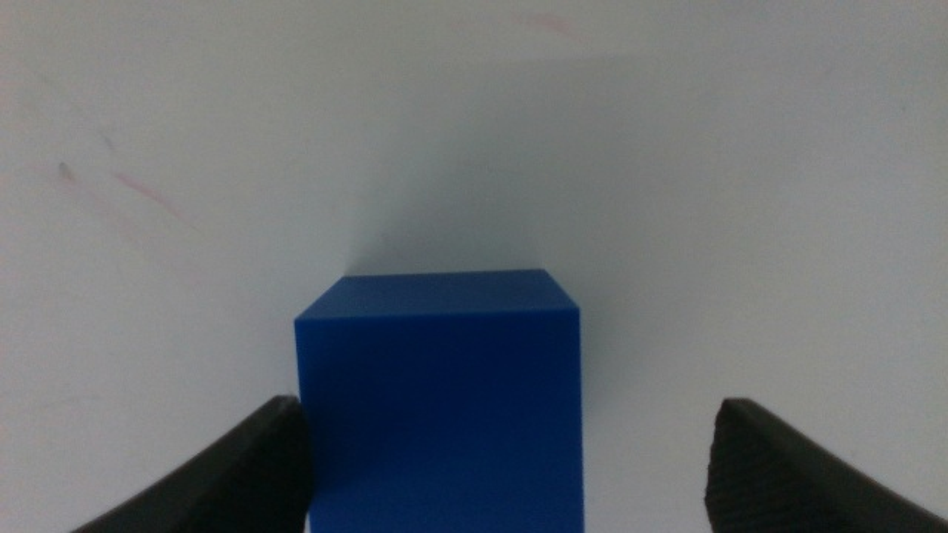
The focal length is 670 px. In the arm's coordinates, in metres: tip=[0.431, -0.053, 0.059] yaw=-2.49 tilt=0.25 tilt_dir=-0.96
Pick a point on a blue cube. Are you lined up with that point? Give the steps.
Blue cube: at (439, 353)
Going straight down, the gripper lands at: (510, 436)
Gap right in the picture: about -0.013 m
Gap up in the picture: about 0.015 m
Picture right, in the arm's axes = (cos(yaw), sin(yaw)) = (cos(-2.49), sin(-2.49)) = (-0.795, -0.606)
Picture up, in the arm's axes = (-sin(yaw), cos(yaw)) = (0.606, -0.795)
Move = gap right * picture right + gap up * picture up = -0.013 * (-0.795, -0.606) + 0.015 * (0.606, -0.795) = (0.019, -0.004) m
New position = tip + move = (0.431, -0.053) + (0.019, -0.004) = (0.450, -0.057) m
Distance to move = sqrt(0.019^2 + (-0.004)^2) = 0.019 m
Lined up (within 0.02 m)? 0.019 < 0.02, so yes
